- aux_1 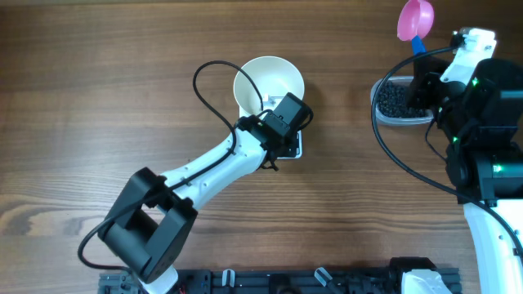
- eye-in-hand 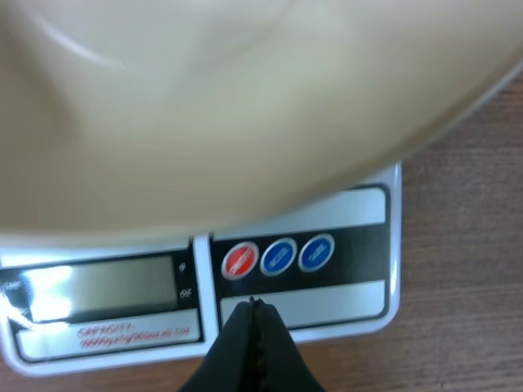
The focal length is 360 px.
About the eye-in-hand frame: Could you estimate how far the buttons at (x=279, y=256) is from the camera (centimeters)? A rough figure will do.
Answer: 13 centimetres
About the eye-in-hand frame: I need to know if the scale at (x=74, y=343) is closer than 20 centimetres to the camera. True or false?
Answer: true
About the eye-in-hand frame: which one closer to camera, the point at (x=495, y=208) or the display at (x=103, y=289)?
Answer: the display at (x=103, y=289)
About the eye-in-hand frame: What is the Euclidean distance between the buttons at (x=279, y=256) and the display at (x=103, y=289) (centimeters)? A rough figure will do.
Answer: 6 centimetres
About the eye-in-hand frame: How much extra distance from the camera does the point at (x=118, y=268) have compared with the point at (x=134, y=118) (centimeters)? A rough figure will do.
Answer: 3 centimetres
